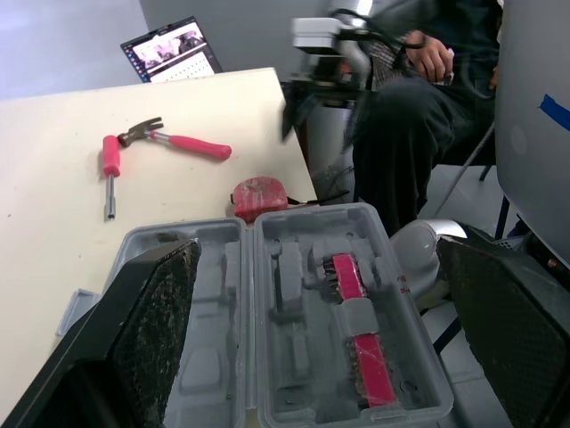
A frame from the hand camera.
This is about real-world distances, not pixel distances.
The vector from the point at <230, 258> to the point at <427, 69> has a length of 30.5 inches.
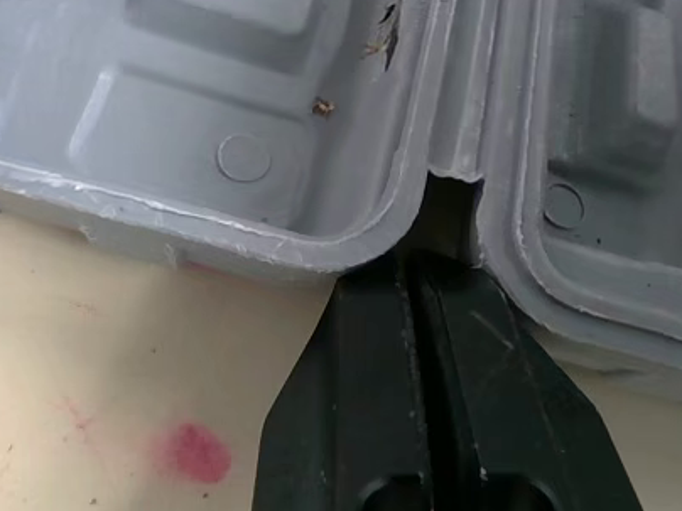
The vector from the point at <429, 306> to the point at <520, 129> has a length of 1.1 inches.
